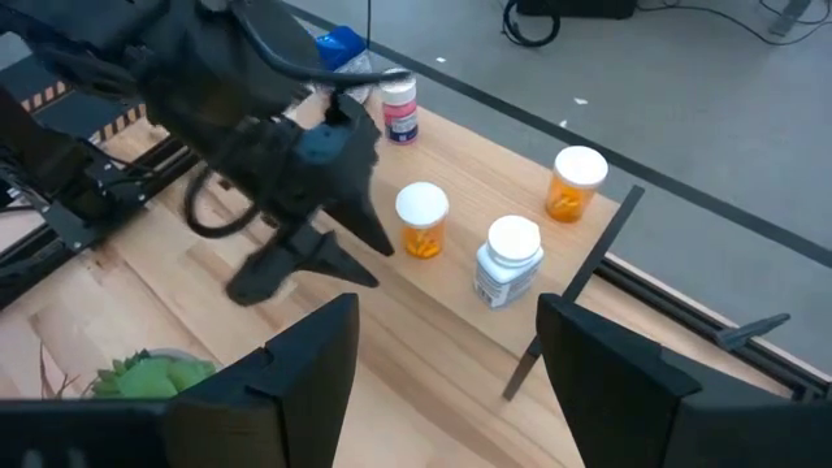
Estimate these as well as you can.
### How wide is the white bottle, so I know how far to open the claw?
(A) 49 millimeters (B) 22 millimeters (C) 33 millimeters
A

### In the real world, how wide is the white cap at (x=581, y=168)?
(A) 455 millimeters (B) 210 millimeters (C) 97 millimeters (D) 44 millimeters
D

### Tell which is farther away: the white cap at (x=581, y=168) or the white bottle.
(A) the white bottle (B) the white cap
B

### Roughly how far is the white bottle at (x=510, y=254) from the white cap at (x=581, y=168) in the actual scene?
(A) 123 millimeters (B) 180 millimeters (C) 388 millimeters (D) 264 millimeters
A

